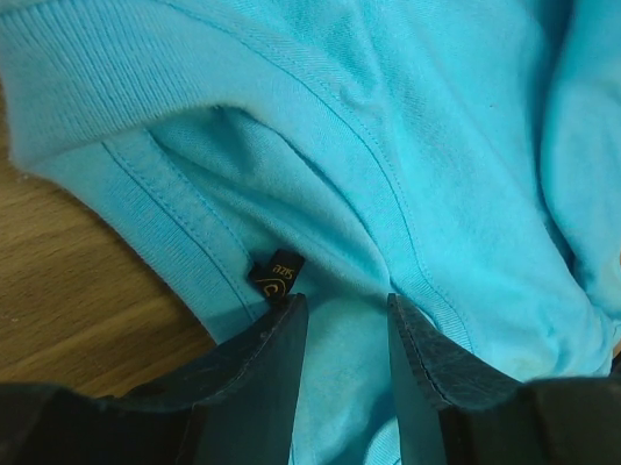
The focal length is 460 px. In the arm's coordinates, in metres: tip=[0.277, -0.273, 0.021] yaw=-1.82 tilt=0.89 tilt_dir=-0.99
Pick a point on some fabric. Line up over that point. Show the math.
Fabric: pixel (445, 135)
Where the gripper would land: (337, 298)
Gap right in the picture ≈ 0.048 m
Gap up in the picture ≈ 0.052 m
Picture right, in the arm's axes = (cos(yaw), sin(yaw)) = (cos(-1.82), sin(-1.82)) = (-0.247, -0.969)
Picture up, in the arm's axes = (-sin(yaw), cos(yaw)) = (0.969, -0.247)
Move = gap right × picture right + gap up × picture up = 0.048 × (-0.247, -0.969) + 0.052 × (0.969, -0.247) = (0.039, -0.059) m
Goal = tip + move = (0.277, -0.273) + (0.039, -0.059) = (0.316, -0.332) m
Distance to move = √(0.039² + (-0.059)²) = 0.071 m
Lined up to begin with (within 0.02 m)? 0.071 ≥ 0.02, so no
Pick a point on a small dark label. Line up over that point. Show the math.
Small dark label: pixel (275, 278)
Where the gripper would land: (337, 298)
Gap right in the picture ≈ -0.024 m
Gap up in the picture ≈ 0.014 m
Picture right, in the arm's axes = (cos(yaw), sin(yaw)) = (cos(-1.82), sin(-1.82)) = (-0.247, -0.969)
Picture up, in the arm's axes = (-sin(yaw), cos(yaw)) = (0.969, -0.247)
Move = gap right × picture right + gap up × picture up = -0.024 × (-0.247, -0.969) + 0.014 × (0.969, -0.247) = (0.019, 0.020) m
Goal = tip + move = (0.277, -0.273) + (0.019, 0.020) = (0.296, -0.253) m
Distance to move = √(0.019² + 0.020²) = 0.028 m
Lined up to begin with (within 0.02 m)? 0.028 ≥ 0.02, so no
